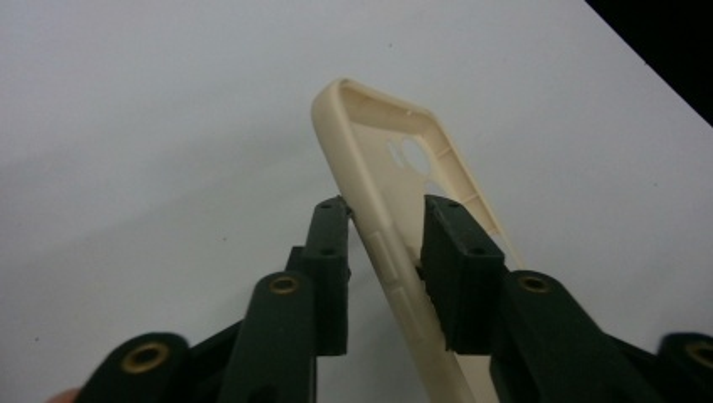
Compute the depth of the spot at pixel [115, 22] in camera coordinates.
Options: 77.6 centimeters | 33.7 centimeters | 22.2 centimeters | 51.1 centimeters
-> 22.2 centimeters
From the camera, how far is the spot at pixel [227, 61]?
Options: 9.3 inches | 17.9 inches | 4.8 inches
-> 9.3 inches
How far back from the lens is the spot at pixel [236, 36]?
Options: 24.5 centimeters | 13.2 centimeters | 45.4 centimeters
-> 24.5 centimeters
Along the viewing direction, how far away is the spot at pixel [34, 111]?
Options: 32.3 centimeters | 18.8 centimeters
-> 18.8 centimeters
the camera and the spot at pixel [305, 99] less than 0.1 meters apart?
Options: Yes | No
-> No
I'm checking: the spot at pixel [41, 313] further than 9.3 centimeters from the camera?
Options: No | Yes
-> Yes
